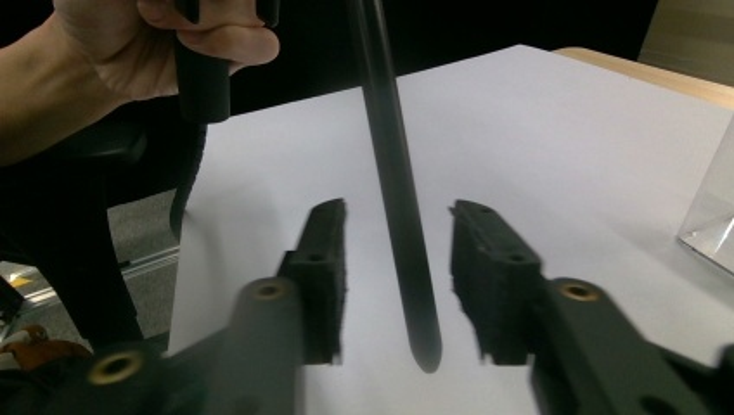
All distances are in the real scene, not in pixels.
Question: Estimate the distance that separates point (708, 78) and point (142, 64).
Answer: Around 1.71 meters

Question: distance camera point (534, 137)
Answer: Around 0.36 meters

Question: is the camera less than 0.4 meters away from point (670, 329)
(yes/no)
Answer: Yes

